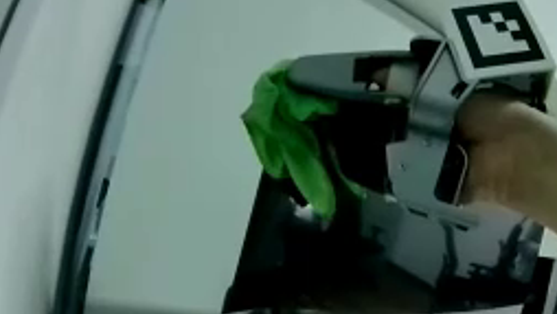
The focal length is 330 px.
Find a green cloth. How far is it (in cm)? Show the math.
Location: (277, 119)
Opposite edges: (272, 69), (332, 215)
Span in pixels = √((332 − 272)² + (215 − 69)²) = 158 px
Actual span ≈ 14.0 cm
Distance = focal length × actual span ÷ span in pixels = 330 × 14.0 ÷ 158 = 29.2 cm
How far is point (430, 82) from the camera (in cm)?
19.1
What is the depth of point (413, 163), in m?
0.20
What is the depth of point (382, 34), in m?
0.84
